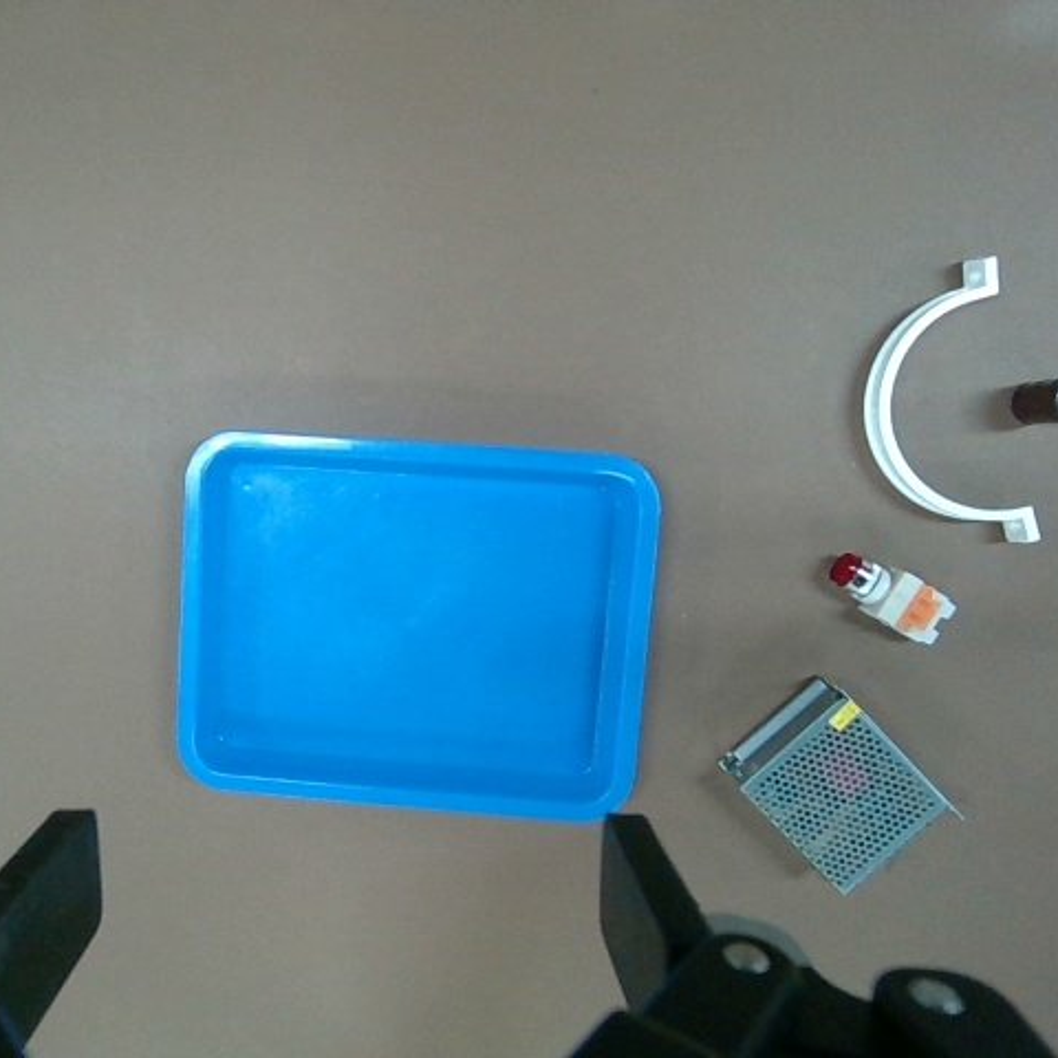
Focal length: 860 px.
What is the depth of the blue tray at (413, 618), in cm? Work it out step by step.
True span ≈ 33.4 cm
Edges: (181, 610), (645, 641)
Apparent span = √((645 - 181)² + (641 - 610)²) = 465 px
Distance from the camera = focal length × true span / apparent span = 860 × 33.4 / 465 = 61.8 cm
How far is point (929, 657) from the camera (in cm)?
61.9
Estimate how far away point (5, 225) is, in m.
0.63
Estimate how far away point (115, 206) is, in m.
0.62
